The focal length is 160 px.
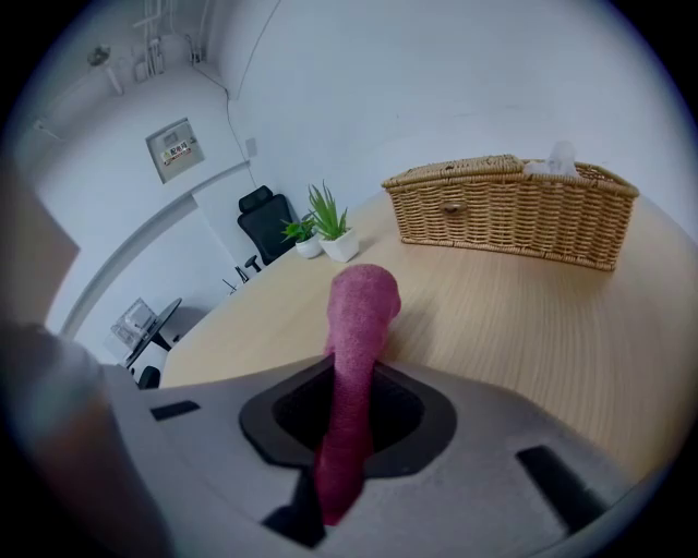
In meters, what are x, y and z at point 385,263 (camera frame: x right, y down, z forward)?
(0.053, -0.016, 0.238)

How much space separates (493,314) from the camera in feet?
0.37

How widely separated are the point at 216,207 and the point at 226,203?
0.12 metres

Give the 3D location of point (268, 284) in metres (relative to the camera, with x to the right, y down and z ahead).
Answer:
(-0.179, 0.024, 0.342)

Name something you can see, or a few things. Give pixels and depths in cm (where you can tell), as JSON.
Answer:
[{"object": "basket", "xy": [507, 214]}, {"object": "plants", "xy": [326, 225], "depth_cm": 25.6}, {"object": "cloth", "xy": [358, 328], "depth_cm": 9.2}]

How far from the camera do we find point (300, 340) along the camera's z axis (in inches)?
7.04

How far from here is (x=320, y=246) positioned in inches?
13.74

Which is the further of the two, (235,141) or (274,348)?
(235,141)

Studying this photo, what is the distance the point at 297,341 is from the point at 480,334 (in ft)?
0.60

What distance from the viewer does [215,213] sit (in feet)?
4.57

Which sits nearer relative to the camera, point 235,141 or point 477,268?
point 477,268

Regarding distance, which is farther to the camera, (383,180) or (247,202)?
(247,202)

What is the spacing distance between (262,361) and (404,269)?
21.3cm

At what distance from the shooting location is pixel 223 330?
0.864 ft

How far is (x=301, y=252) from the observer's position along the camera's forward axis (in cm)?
34.9

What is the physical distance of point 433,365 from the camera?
106 mm

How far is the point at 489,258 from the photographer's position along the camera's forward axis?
0.527 feet

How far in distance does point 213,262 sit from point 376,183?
5.923 feet
